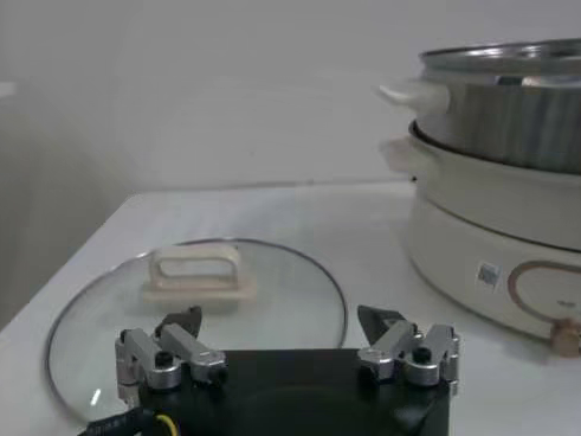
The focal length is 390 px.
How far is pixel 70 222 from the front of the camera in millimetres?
718

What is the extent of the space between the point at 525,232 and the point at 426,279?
0.397 feet

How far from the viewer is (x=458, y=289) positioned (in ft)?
1.20

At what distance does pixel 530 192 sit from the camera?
293mm

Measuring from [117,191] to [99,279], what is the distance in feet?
1.00

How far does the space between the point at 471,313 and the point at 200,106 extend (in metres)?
0.50

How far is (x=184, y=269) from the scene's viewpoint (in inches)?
15.37

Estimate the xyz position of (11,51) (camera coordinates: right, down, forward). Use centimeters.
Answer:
(-44.9, -26.8, 58.9)

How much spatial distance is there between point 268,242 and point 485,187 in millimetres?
273

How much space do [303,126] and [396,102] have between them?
1.078 feet

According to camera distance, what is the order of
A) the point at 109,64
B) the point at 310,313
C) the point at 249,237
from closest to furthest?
the point at 310,313 → the point at 249,237 → the point at 109,64

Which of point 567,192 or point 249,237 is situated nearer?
point 567,192

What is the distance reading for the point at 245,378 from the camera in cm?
15.4

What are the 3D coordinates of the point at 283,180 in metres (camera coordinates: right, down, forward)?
(-0.014, -0.067, 0.703)

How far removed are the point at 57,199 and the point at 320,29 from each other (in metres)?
0.55

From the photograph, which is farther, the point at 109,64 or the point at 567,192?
the point at 109,64

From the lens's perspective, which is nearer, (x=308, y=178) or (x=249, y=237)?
(x=249, y=237)

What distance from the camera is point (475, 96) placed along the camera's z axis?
0.31 m

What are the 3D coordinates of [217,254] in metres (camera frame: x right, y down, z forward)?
(-0.067, 0.033, 0.350)

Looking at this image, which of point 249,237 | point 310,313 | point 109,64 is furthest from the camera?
point 109,64

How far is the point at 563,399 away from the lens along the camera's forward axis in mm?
285

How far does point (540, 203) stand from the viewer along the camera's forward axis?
292 millimetres

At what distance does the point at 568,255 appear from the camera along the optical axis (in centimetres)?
29.4
